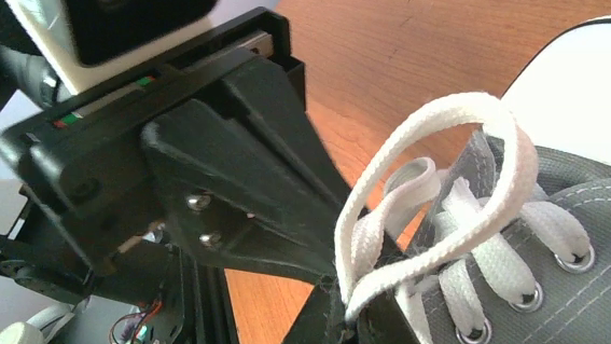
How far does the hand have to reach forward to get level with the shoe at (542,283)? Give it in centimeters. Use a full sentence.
The shoe at (542,283) lies ahead of the gripper tips, along the gripper axis, by 1.0 cm.

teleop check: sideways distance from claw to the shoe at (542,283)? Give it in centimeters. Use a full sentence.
The lateral shift required before the jaws line up with the shoe at (542,283) is 4.9 cm to the right.

